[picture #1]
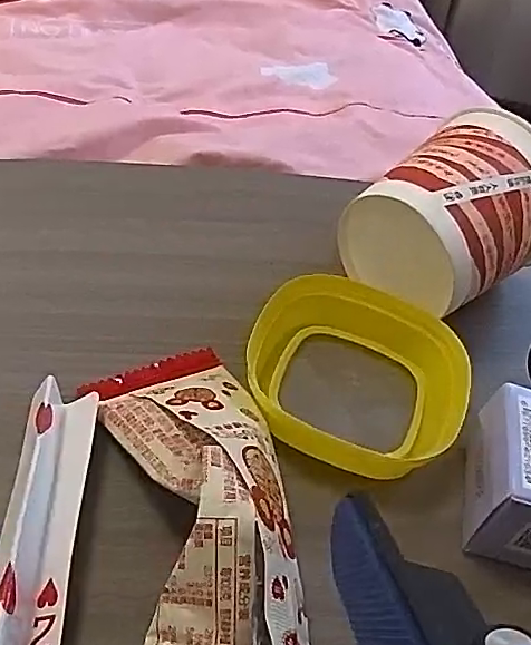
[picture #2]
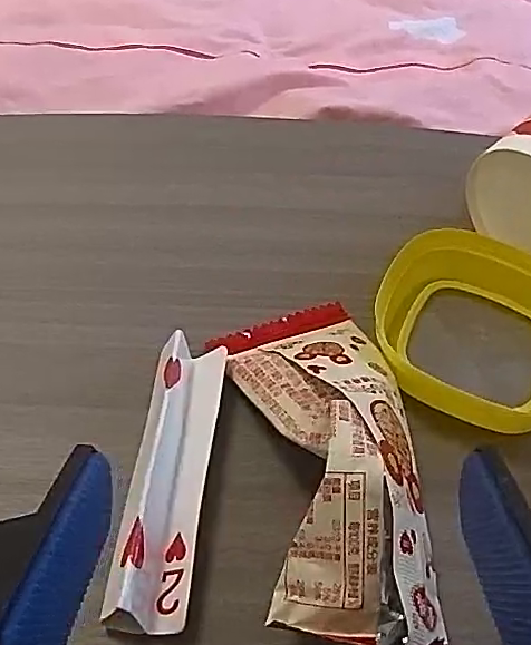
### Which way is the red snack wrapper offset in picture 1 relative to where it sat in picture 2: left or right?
left

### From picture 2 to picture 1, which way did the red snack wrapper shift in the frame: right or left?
left

